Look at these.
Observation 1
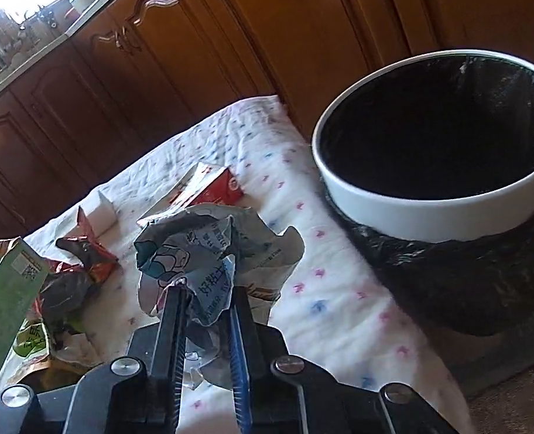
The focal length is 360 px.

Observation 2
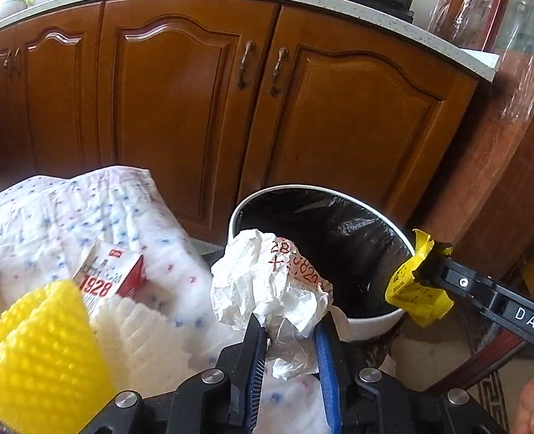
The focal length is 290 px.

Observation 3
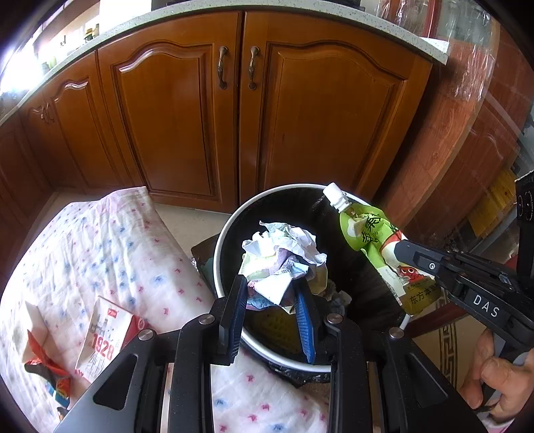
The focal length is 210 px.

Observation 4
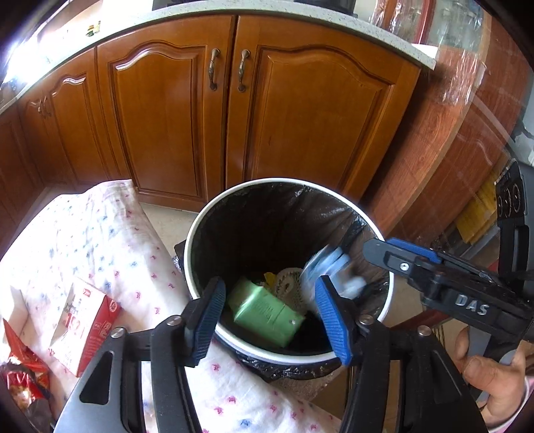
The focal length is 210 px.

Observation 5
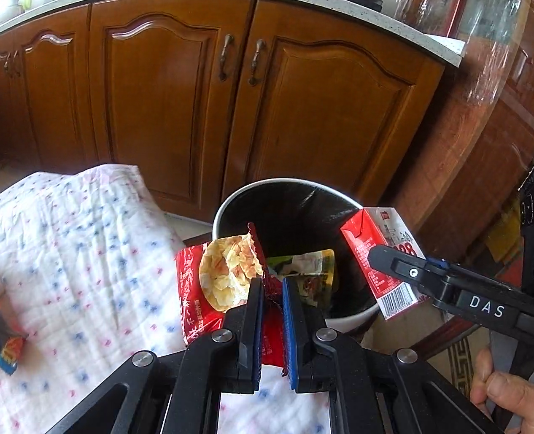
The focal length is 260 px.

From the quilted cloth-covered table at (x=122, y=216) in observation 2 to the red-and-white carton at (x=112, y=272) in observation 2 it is 106mm.
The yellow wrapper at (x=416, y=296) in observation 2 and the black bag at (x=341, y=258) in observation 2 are 225mm apart.
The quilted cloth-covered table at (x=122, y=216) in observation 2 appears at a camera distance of 294mm.
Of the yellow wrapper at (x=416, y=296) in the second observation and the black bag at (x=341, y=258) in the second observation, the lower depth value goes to the yellow wrapper.
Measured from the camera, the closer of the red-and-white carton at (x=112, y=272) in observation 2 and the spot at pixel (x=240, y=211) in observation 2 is the red-and-white carton at (x=112, y=272) in observation 2.
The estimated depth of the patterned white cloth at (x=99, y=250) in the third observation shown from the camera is 178mm.
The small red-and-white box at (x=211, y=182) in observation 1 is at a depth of 297mm.
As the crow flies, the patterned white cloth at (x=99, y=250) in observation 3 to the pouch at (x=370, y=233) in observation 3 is 282mm.
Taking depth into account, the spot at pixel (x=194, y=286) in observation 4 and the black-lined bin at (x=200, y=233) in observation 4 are 55mm apart.
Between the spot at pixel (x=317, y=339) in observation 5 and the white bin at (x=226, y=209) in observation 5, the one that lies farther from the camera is the white bin at (x=226, y=209) in observation 5.
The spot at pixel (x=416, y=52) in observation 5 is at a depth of 422mm.
